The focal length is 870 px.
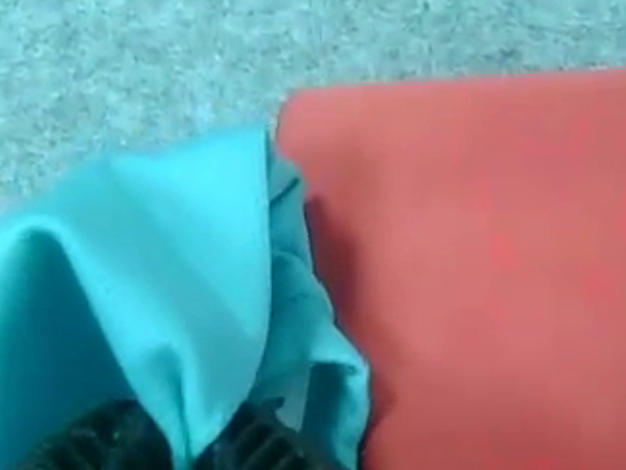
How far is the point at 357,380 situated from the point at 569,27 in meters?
0.10

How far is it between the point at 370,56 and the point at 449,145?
0.04m

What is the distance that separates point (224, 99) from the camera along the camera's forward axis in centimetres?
20.0

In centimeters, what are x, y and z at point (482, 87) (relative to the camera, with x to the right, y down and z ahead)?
(3.2, -2.8, 17.1)

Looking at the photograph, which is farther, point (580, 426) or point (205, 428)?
point (580, 426)

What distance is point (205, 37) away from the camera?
0.21m

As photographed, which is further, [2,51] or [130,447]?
[2,51]

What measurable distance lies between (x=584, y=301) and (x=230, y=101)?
9.1 cm

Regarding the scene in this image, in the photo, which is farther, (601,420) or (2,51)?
(2,51)

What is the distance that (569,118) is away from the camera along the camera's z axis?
0.17 meters

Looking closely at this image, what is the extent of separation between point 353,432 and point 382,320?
2.1cm

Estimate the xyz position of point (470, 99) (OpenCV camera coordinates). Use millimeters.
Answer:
(29, -25, 171)

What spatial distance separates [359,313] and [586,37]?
0.291ft

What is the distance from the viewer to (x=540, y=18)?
0.668ft

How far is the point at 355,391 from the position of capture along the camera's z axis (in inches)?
5.69

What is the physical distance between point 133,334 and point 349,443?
0.04 m

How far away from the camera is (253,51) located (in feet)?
0.67

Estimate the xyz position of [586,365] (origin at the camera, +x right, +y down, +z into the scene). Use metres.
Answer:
(0.044, 0.021, 0.146)

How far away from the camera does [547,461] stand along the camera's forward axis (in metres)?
0.14

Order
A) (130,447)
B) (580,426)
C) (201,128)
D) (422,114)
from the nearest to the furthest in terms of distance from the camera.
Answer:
(130,447) < (580,426) < (422,114) < (201,128)

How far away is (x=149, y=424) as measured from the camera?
0.395 feet

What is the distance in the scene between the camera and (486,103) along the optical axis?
0.556ft

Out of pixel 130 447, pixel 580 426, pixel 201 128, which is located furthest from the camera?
pixel 201 128
